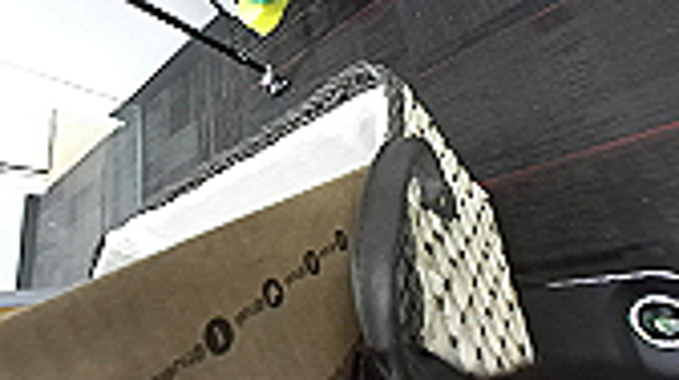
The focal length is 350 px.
depth at the dark carpet floor at (567, 90): 71.5 cm.
estimated 3D distance, the dark carpet floor at (567, 90) to the point at (668, 95): 15.4 cm.
closest between the point at (668, 95) and the point at (418, 38): The point at (668, 95).
the point at (216, 86) range from camera: 151.8 cm.
the point at (159, 179) camera distance: 172.2 cm.
